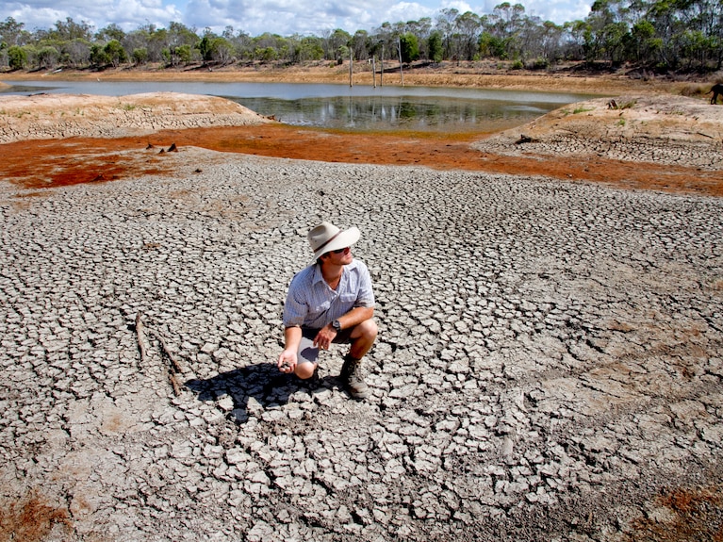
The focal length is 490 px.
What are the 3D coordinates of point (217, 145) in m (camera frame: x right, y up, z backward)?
(-5.20, 4.52, -17.57)

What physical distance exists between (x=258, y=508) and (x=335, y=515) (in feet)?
1.51

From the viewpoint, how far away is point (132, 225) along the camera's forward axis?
7.69 meters

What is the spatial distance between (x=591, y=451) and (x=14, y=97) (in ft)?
79.8

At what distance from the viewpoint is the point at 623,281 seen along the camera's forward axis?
19.0ft

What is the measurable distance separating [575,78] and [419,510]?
2304 inches

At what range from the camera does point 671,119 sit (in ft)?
49.5

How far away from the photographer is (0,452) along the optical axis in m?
3.28

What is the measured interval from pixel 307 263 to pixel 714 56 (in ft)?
197

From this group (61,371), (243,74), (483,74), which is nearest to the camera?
(61,371)

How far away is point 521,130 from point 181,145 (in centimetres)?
1224

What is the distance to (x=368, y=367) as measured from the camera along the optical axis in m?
4.24

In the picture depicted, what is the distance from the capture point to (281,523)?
2840 millimetres

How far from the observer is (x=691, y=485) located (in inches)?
122

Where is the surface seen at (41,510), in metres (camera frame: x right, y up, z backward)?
(-1.89, -1.41, -2.86)

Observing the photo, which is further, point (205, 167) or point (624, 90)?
point (624, 90)

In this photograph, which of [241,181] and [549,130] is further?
[549,130]

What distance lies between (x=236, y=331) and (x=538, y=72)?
2425 inches

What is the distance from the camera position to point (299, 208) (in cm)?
858

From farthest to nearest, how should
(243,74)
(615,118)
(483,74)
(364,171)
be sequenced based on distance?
(243,74), (483,74), (615,118), (364,171)

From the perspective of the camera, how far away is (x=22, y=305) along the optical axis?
519 cm

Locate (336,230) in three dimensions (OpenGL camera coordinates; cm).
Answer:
(-17, 27, -330)

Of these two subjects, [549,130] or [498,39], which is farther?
[498,39]
